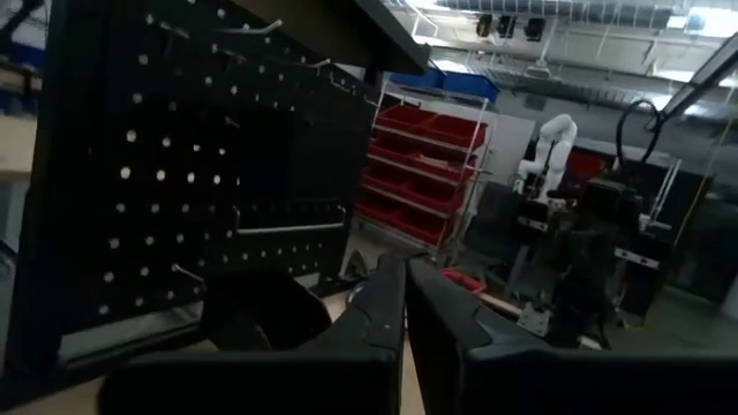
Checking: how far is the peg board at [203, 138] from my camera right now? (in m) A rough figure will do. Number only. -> 0.37
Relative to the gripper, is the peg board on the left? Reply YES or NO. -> YES
